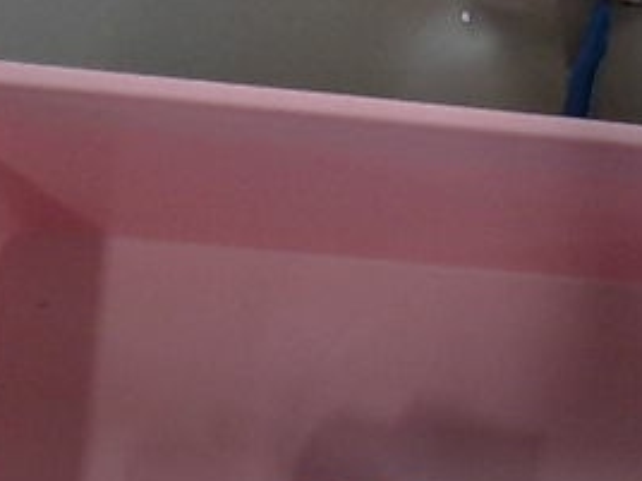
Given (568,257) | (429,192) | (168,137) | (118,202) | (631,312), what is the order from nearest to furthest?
(168,137)
(429,192)
(118,202)
(568,257)
(631,312)

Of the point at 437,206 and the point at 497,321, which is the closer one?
the point at 437,206

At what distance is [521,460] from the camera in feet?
0.988

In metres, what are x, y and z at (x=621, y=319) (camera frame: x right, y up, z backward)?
(0.084, -0.022, -0.312)

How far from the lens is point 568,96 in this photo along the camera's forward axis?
0.324m

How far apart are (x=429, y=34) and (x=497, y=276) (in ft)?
0.233

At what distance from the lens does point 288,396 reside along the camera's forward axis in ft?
0.971

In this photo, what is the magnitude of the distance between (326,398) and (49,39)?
0.408ft

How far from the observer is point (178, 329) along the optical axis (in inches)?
11.63

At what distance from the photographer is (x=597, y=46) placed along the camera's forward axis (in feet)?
1.070

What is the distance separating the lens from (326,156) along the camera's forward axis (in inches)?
8.94

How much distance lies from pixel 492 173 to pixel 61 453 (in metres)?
0.135

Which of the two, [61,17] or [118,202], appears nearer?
[118,202]

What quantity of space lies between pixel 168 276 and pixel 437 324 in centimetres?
7.4

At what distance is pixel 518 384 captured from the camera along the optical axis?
1.000 ft

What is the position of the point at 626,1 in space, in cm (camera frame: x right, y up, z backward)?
(8.6, 6.7, -32.6)

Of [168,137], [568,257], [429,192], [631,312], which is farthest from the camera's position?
[631,312]

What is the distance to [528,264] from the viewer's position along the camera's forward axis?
0.995 ft

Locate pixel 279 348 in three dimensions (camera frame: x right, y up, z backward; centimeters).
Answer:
(-1.1, -2.9, -29.8)

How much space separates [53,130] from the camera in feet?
0.725

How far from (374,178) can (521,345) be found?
9.2cm

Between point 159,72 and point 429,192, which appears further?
point 159,72

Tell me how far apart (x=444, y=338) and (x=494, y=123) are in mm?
109
